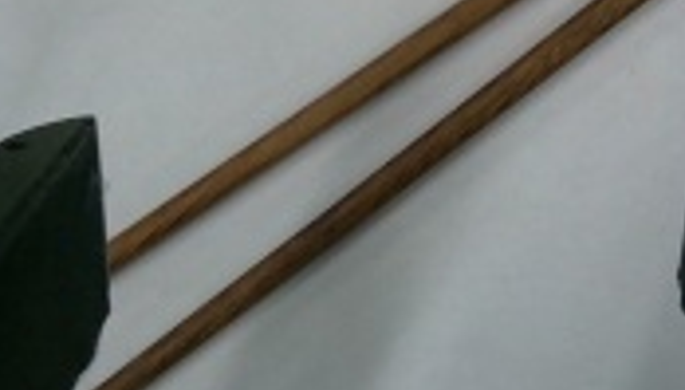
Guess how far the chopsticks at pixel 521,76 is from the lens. About 15.8 centimetres
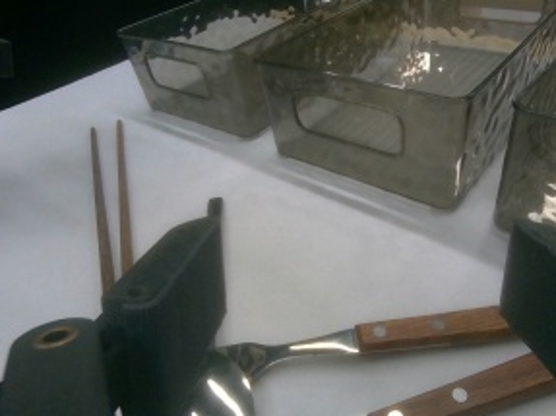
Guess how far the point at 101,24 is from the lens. About 63.9 centimetres
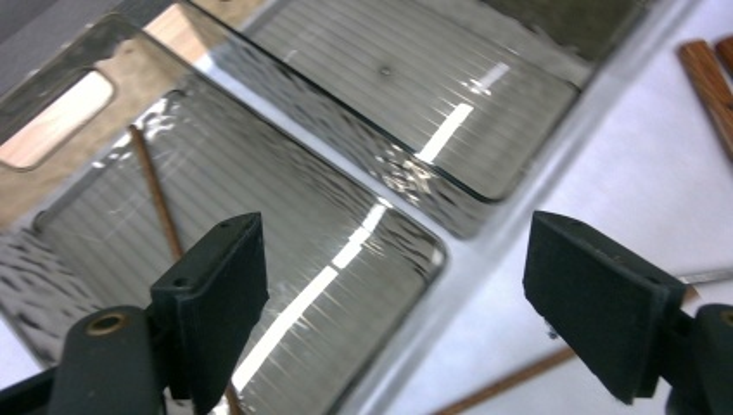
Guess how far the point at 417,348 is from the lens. About 22.5 centimetres
